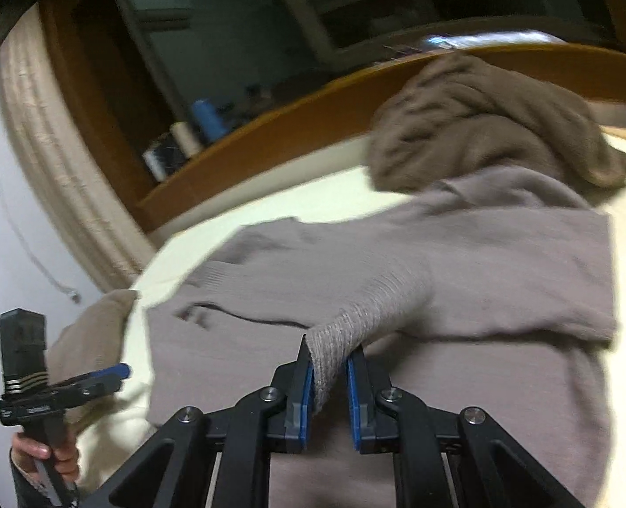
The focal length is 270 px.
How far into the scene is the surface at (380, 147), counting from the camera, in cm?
Around 33.8 centimetres
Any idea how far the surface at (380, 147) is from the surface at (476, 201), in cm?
Around 17.2 centimetres
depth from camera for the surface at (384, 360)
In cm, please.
Around 14.9 centimetres
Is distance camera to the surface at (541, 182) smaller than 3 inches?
No
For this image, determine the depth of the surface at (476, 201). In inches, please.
Around 8.1 inches
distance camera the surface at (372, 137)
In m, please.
Around 0.369 metres
